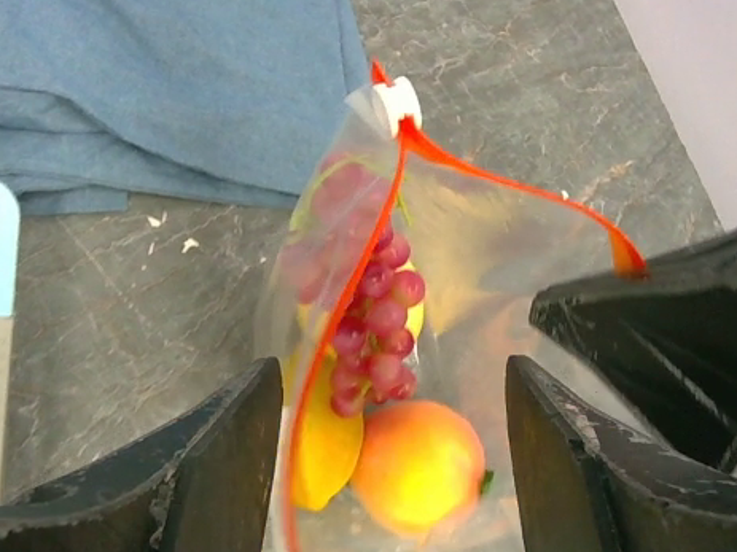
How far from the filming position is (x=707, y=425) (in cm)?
16.3

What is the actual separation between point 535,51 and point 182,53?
12.78 inches

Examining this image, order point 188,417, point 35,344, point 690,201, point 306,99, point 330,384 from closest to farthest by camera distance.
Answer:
point 188,417, point 330,384, point 35,344, point 306,99, point 690,201

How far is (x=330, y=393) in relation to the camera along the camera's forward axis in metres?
0.322

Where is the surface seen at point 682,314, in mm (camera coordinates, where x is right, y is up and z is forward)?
(83, -10, 160)

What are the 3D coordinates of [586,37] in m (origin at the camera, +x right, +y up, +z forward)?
(0.216, 0.237, 0.607)

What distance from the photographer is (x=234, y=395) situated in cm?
11.7

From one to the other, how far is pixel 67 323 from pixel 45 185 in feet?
0.253

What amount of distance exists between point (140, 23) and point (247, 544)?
0.372m

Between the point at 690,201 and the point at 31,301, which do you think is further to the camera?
the point at 690,201

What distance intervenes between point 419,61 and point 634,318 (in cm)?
38.8

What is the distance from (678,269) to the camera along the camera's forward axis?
0.162 metres

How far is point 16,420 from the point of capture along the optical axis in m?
0.329

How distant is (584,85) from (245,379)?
54.9 cm

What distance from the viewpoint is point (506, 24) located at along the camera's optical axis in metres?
0.568

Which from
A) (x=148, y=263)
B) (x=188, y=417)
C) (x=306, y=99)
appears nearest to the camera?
(x=188, y=417)

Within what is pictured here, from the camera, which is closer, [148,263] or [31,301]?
[31,301]

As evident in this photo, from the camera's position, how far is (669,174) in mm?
591

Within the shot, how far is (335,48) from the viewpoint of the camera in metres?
0.459

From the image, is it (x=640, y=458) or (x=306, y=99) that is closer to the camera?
(x=640, y=458)

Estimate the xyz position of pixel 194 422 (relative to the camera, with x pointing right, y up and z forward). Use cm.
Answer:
(-2.9, -2.4, 10.4)

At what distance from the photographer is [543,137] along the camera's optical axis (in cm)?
54.0

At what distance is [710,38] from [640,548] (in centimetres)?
67.1
